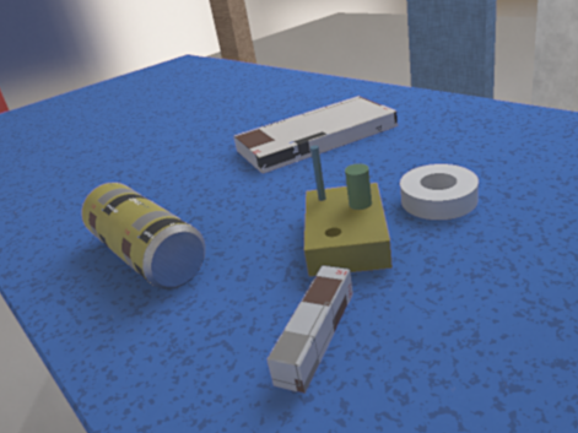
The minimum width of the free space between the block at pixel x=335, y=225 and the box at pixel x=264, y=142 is 11cm.
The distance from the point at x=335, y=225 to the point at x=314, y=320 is 10cm.
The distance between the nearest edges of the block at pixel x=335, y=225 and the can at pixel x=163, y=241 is 8cm.
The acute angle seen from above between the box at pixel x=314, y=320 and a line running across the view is 65 degrees.
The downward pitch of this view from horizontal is 31 degrees.
